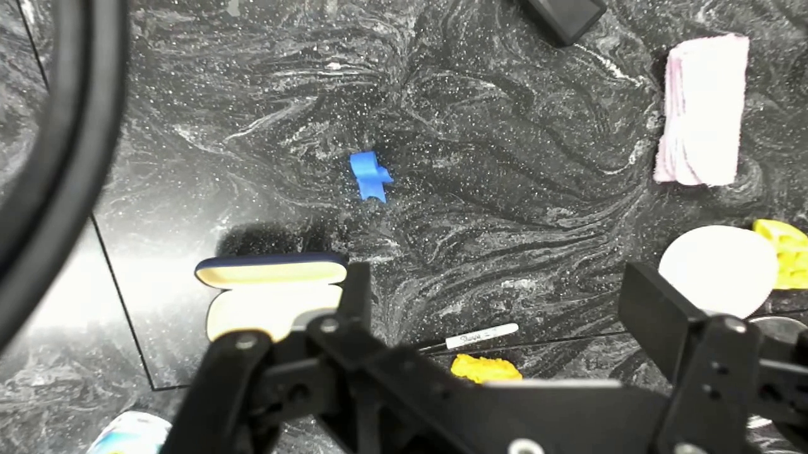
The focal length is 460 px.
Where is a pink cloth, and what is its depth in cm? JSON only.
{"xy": [705, 70], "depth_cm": 44.2}
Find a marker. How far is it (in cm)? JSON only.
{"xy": [458, 341], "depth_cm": 55.3}
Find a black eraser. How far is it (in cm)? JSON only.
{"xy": [568, 19], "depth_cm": 44.1}
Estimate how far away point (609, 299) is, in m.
0.553
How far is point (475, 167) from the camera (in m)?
0.490
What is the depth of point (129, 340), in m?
0.533
